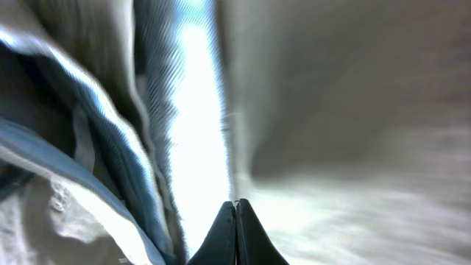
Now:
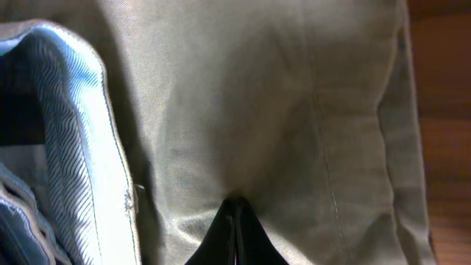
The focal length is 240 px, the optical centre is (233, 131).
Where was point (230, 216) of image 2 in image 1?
on the gripper
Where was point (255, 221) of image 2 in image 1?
on the gripper
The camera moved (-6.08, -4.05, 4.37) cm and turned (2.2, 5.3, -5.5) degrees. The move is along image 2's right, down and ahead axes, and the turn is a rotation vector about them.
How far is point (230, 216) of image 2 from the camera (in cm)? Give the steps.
Match in image 1: it moves with the camera, so can't triangulate
Depth ≈ 7.8 cm
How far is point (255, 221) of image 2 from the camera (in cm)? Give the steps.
Match in image 1: it moves with the camera, so can't triangulate
Depth ≈ 7.3 cm
